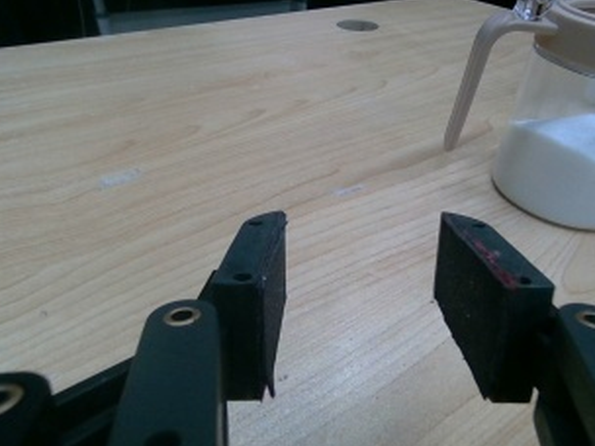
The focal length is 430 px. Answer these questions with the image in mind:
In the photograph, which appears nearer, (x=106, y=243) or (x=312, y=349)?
(x=312, y=349)

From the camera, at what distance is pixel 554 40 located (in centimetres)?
17.5

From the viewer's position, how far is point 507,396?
75mm

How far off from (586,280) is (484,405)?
86 mm

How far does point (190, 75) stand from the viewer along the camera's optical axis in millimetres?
360

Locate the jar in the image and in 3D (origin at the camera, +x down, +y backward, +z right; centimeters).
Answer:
[592,135], at (-3.9, -18.0, 13.1)

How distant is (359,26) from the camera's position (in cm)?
48.7

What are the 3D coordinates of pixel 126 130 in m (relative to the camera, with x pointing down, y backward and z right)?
(-0.061, -0.285, -0.112)

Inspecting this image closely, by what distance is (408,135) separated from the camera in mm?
282

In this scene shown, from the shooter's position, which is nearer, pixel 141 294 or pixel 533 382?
pixel 533 382

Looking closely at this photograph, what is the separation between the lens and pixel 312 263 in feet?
0.621

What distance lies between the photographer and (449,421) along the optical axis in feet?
0.437

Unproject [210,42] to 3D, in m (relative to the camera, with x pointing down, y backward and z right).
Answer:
(-0.182, -0.431, -0.087)

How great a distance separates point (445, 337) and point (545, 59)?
13.2 centimetres

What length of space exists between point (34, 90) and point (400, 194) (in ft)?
0.940

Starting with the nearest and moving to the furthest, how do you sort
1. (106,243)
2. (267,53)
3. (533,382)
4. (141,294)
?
(533,382) < (141,294) < (106,243) < (267,53)

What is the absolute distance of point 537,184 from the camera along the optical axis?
0.206 meters

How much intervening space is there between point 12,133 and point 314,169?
19.4 centimetres
